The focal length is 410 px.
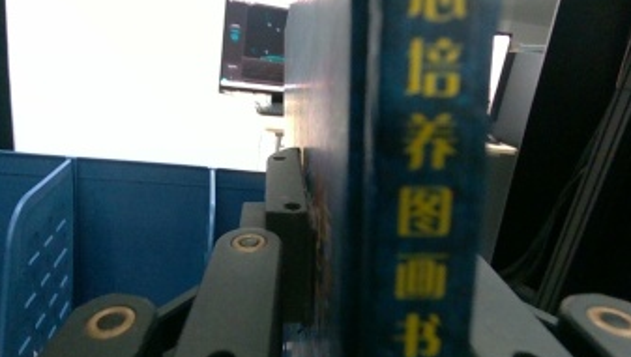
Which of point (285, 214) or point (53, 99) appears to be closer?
point (285, 214)

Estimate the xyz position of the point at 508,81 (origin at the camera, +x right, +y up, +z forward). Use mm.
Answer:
(814, 412, 1773)

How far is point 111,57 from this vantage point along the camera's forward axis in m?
1.39

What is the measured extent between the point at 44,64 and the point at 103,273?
136.3cm

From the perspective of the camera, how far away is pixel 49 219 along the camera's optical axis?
0.20m

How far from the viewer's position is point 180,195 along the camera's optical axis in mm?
252

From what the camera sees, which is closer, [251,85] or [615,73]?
[615,73]

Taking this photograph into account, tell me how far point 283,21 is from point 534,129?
1016 mm

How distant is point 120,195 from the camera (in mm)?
244

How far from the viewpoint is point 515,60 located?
1.75m

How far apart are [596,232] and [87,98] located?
1807 millimetres

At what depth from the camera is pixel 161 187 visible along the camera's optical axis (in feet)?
0.81

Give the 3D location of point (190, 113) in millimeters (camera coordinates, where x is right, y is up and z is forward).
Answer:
(-492, 255, 1569)

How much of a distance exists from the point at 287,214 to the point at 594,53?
1574mm

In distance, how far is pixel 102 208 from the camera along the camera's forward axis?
0.24 metres

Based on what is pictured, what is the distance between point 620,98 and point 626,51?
0.14 meters

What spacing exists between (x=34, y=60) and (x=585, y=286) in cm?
202.2

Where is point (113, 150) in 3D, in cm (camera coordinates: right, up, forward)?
(-76.7, 10.6, 149.9)

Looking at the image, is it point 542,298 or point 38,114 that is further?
point 542,298

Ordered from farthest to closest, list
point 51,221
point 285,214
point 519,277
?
1. point 519,277
2. point 51,221
3. point 285,214

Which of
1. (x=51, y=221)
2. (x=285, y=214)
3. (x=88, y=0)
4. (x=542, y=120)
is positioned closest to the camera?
(x=285, y=214)

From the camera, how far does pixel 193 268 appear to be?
0.27 m

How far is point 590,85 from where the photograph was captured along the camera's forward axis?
1367 millimetres
